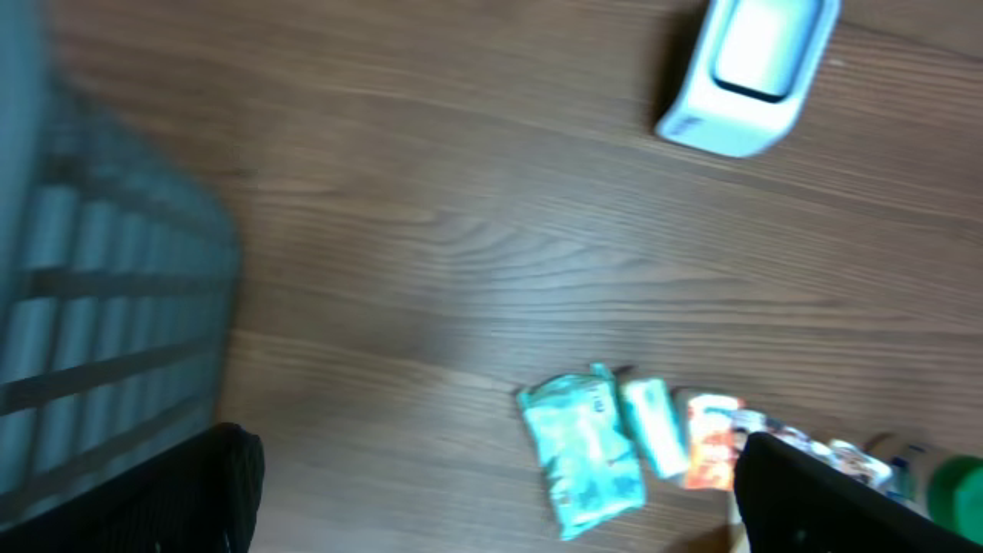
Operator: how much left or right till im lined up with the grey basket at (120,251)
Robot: left: 15.0 cm
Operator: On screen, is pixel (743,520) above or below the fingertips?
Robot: below
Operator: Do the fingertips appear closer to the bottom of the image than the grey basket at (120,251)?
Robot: yes
